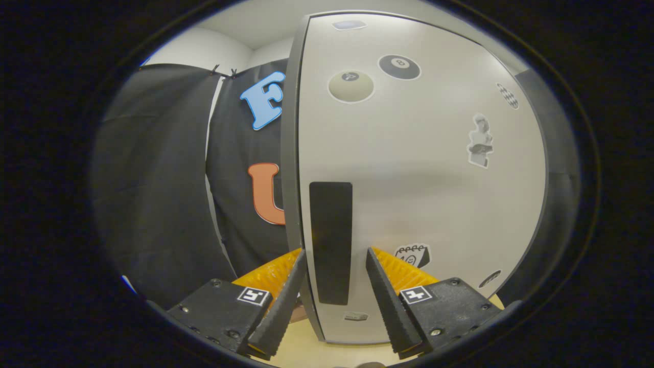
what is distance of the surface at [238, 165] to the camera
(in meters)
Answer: 0.801 meters.
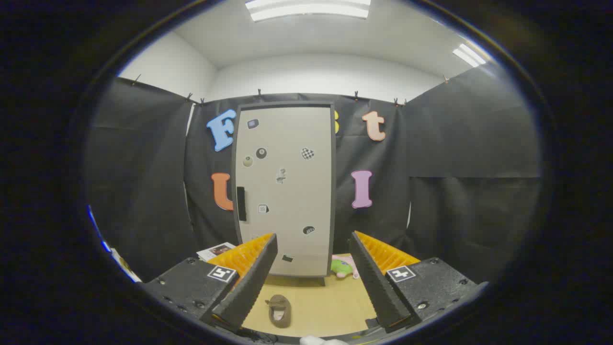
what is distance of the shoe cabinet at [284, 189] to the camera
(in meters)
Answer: 0.536 meters.
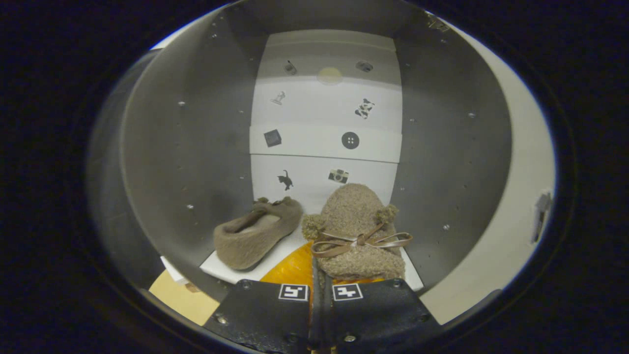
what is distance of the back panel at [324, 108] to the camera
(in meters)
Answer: 0.307 meters.
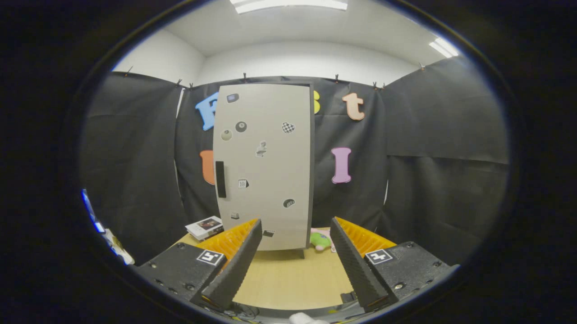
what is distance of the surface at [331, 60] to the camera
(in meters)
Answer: 1.102 meters.
